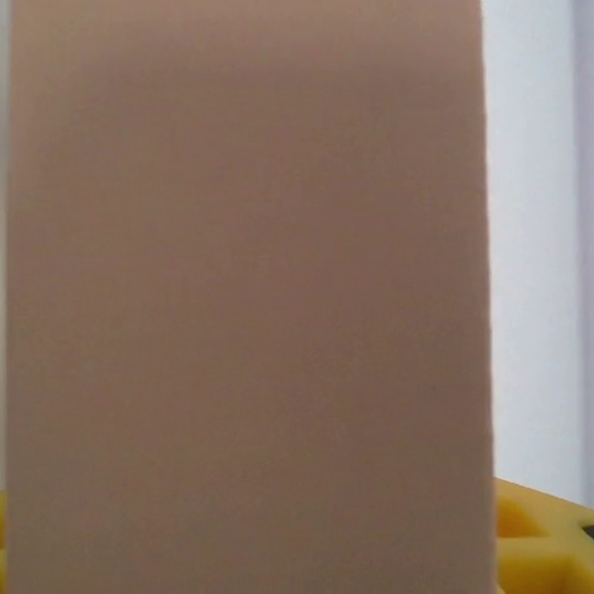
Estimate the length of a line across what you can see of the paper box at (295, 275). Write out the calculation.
Physical size ≈ 4.8 cm
Edges: (8, 275), (488, 275)
Size in the image = 488 - 8 = 480 px
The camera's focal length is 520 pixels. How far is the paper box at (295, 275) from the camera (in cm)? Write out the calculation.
Depth = focal length · physical size / size in the image = 520 · 4.8 / 480 = 5.2 cm
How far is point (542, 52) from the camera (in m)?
0.34
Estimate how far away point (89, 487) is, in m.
0.05
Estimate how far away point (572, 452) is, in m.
0.47
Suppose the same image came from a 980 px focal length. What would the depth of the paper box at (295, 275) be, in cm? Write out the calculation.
Depth = focal length · physical size / size in the image = 980 · 4.8 / 480 = 9.8 cm
